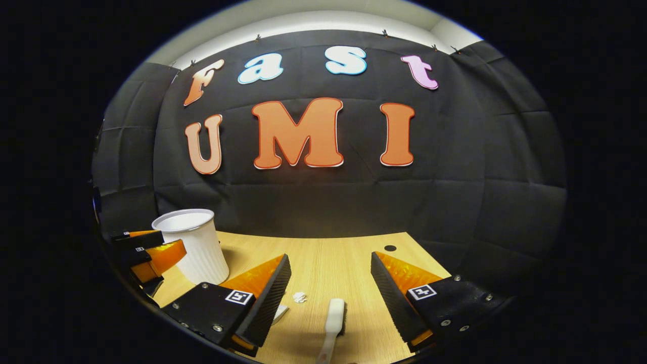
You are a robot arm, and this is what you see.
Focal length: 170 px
[request] the point at 349,201 further than 200 cm from cam
Write 1 for yes and 0 for no.
[reply] 0
[request] What margin of depth does the point at 417,190 have over the crumpled white scrap @ 299,297? Measure in centimeters.
[reply] 27.5
[request] For this image, determine the depth of the small white broom @ 333,318. Measure in centimeters.
[reply] 24.8
